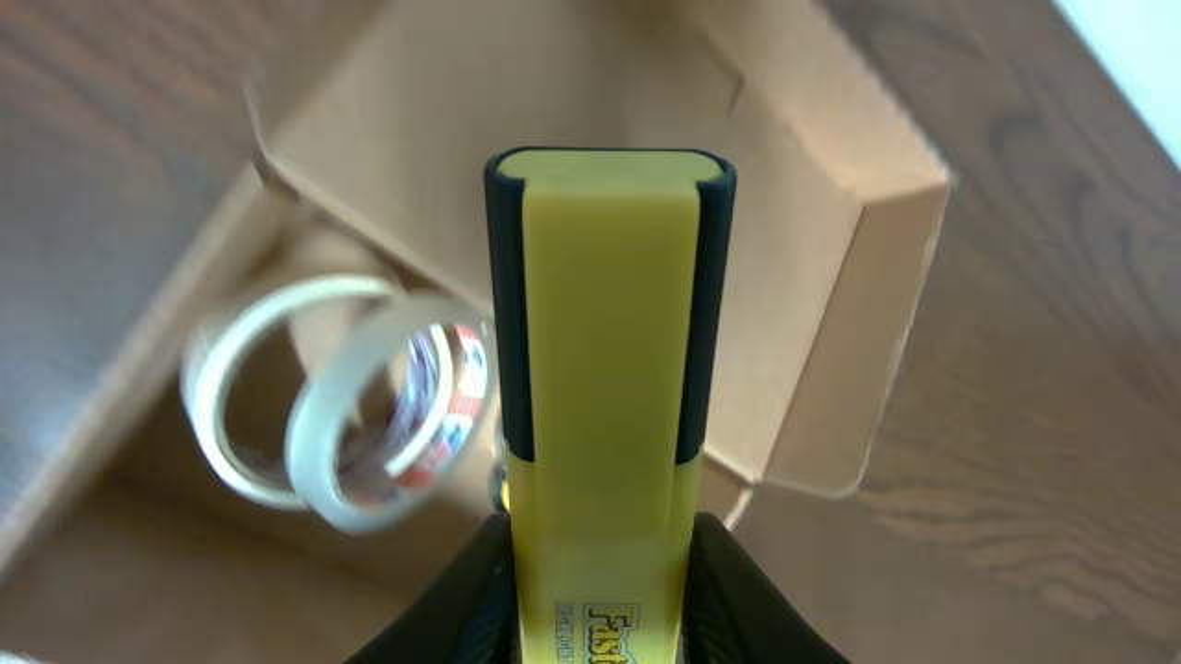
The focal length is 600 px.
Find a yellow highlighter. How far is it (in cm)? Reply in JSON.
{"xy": [609, 218], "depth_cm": 6.0}
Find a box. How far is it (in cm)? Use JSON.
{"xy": [661, 83], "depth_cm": 21.1}
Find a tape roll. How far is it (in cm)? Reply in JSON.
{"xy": [329, 393], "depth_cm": 20.1}
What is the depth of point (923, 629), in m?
0.446
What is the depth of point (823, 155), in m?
0.243
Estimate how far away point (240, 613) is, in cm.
25.7
